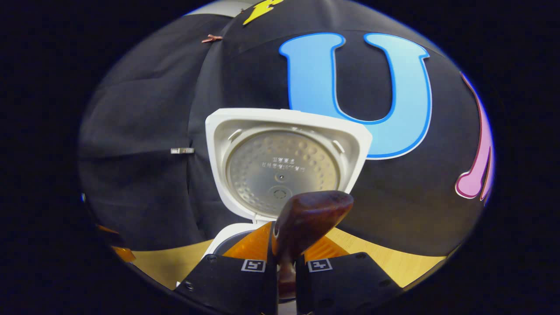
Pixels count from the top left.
1. At what distance from the camera does the point at (x=219, y=216) appear? Answer in mm. Digits only.
529
2. is the point at (x=311, y=110) behind the point at (x=320, y=140) depth-wise
Yep.
3. From where this photo was taken, how far away is the point at (x=305, y=163)? Answer in mm. Digits only.
193
